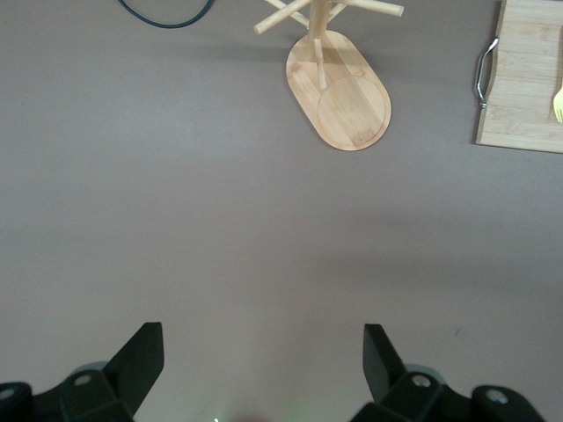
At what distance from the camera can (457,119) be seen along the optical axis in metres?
0.605

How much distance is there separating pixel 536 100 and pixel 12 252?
100.3 cm

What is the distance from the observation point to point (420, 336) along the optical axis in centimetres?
66.5

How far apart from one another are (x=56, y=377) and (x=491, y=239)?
90.6cm

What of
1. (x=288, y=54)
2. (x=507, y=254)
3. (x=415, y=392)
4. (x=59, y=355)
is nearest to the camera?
(x=415, y=392)

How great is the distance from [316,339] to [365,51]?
0.544 metres

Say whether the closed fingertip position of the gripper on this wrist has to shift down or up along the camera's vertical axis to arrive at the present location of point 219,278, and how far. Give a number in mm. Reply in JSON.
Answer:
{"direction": "down", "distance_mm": 60}

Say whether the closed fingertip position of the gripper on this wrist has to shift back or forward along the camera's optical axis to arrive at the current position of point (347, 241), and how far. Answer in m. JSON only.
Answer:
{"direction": "forward", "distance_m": 0.477}

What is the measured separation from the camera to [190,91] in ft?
1.998

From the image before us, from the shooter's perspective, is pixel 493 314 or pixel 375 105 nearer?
pixel 375 105

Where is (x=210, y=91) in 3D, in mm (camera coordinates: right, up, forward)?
(-132, 220, 608)

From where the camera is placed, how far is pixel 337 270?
25.58 inches

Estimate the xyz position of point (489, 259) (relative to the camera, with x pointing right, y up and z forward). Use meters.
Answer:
(0.388, -0.085, 0.640)

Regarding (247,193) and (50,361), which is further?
(50,361)

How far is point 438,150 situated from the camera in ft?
2.012

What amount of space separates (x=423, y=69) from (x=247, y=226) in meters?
0.420

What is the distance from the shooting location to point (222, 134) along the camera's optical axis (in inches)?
24.35

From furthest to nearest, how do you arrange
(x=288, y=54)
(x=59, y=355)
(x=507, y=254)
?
(x=59, y=355) > (x=507, y=254) > (x=288, y=54)

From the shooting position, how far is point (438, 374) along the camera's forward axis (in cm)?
67.5

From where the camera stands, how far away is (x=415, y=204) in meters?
0.628

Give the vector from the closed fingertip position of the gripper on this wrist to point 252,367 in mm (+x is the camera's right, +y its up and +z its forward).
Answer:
(-53, -245, 518)

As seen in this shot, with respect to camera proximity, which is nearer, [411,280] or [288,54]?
[288,54]

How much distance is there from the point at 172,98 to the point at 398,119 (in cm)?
40.6

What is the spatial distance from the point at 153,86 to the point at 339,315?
54.8 cm

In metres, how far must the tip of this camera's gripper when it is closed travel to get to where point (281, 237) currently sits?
0.479

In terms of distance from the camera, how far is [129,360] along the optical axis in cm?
12.1

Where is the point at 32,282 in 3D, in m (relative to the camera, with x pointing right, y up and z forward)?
(-0.496, -0.134, 0.667)
